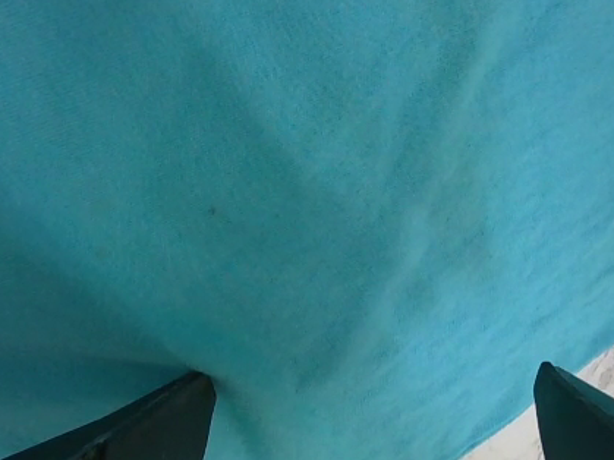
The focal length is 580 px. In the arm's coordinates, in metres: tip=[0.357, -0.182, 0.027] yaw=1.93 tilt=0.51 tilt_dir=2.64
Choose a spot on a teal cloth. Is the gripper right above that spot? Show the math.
Teal cloth: pixel (358, 189)
Where the gripper would land: (344, 344)
Error right in the picture: about 0.004 m
Error up in the picture: about 0.045 m
Picture right, in the arm's axes = (cos(yaw), sin(yaw)) = (cos(1.93), sin(1.93)) = (-0.352, 0.936)
Picture up, in the arm's axes = (-sin(yaw), cos(yaw)) = (-0.936, -0.352)
Move = error right * picture right + error up * picture up = 0.004 * (-0.352, 0.936) + 0.045 * (-0.936, -0.352) = (-0.044, -0.012) m
Goal = tip + move = (0.357, -0.182) + (-0.044, -0.012) = (0.313, -0.194) m
Length of the move = sqrt((-0.044)^2 + (-0.012)^2) = 0.046 m
Lined up (within 0.02 m)? 0.046 >= 0.02, so no
